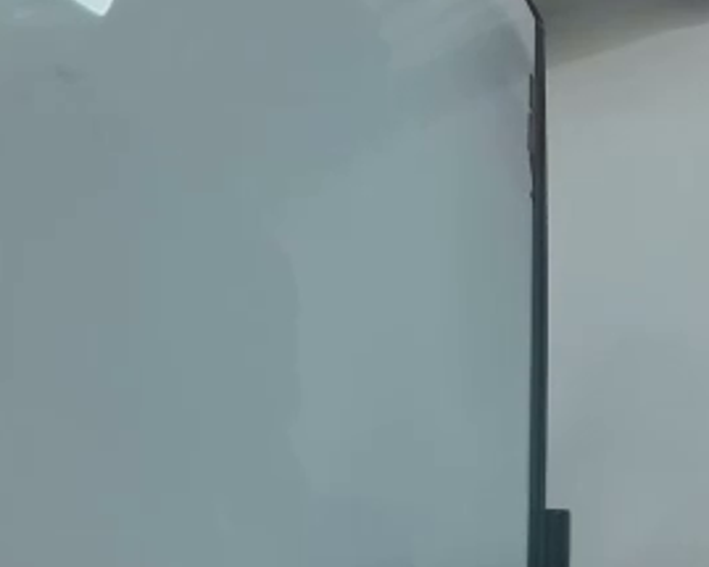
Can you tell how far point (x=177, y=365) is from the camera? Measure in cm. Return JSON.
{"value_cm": 11}

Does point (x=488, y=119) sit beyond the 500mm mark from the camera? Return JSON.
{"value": false}

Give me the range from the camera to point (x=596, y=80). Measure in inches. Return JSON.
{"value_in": 46}

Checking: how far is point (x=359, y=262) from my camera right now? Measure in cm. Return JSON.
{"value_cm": 17}

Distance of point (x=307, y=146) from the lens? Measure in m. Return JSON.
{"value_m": 0.16}

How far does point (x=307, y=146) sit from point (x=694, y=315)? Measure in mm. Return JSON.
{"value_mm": 832}

